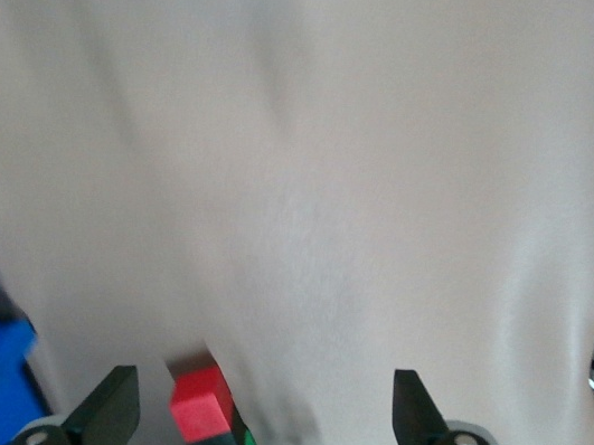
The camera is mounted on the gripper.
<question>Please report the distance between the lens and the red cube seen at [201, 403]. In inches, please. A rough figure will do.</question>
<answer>12 inches.</answer>
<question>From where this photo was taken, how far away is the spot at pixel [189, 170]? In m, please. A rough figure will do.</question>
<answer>0.29 metres.</answer>
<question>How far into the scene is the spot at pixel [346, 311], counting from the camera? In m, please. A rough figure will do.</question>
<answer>0.34 metres.</answer>
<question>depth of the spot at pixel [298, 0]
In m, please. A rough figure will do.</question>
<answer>0.25 metres.</answer>
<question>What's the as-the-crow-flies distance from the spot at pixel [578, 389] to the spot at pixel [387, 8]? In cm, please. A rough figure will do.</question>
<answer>36 centimetres.</answer>
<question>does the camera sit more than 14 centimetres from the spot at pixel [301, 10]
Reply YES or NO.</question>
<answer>YES.</answer>
